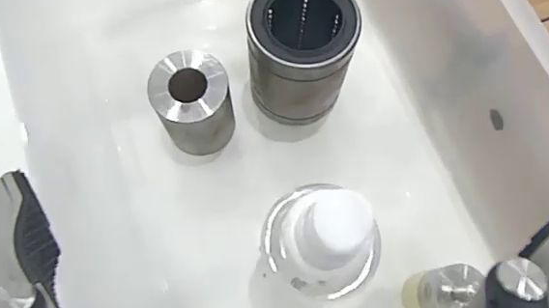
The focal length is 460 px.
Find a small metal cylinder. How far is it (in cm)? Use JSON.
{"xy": [304, 24], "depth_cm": 22.6}
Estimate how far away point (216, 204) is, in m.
0.248
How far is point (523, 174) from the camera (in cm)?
20.6
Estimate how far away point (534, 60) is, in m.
0.174
